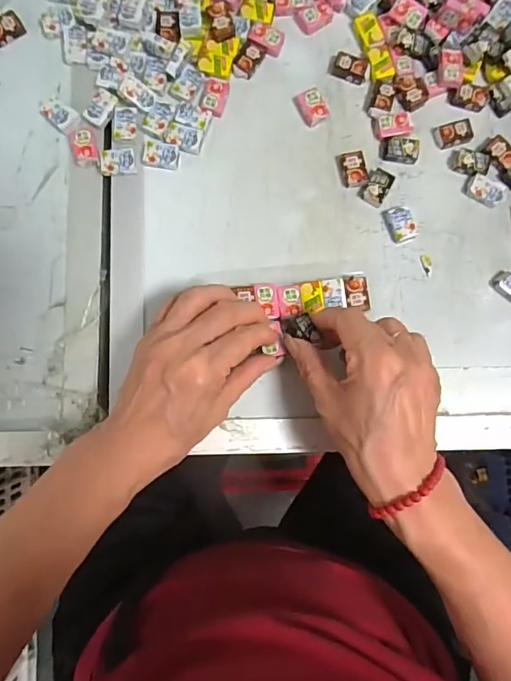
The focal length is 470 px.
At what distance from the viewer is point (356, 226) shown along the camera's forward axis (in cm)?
35.8

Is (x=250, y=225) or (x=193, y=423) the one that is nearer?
(x=193, y=423)

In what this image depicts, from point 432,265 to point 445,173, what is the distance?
74 mm

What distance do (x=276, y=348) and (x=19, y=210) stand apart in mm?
219

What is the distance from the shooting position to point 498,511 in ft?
3.31

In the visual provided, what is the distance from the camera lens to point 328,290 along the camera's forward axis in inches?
13.43

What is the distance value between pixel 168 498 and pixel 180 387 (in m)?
0.23

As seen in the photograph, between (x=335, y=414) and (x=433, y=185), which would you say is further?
(x=433, y=185)

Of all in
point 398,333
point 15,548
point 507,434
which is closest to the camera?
point 15,548

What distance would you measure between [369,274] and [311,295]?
0.05 meters

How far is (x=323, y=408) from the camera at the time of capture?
0.29m

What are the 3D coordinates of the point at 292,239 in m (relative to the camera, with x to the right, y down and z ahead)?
(0.028, -0.077, 0.355)

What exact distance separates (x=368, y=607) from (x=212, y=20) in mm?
447

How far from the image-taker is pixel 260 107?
36.4 cm

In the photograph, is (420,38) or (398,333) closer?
(398,333)

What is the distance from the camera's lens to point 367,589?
0.35m

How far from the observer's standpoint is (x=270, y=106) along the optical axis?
1.196ft

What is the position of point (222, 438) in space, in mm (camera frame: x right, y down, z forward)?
(-24, 70, 334)

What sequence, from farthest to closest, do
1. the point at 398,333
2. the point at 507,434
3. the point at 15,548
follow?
the point at 507,434, the point at 398,333, the point at 15,548

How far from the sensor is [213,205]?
0.35 metres

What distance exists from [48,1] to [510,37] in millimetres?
360

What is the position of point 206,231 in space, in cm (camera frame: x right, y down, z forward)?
(-3.7, -8.2, 35.0)

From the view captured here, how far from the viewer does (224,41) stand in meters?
0.36
